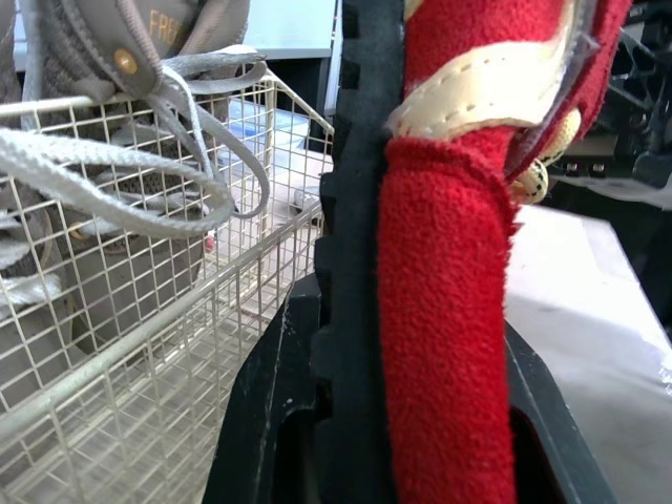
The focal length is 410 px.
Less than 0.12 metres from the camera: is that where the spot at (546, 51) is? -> Yes.
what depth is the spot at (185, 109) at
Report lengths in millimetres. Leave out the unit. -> 160
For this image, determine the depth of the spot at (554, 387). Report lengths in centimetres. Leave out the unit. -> 6.6
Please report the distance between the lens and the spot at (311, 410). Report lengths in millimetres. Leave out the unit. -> 61
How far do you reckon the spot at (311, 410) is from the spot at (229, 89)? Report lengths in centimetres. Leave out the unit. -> 17.6
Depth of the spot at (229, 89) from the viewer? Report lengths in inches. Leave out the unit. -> 7.8
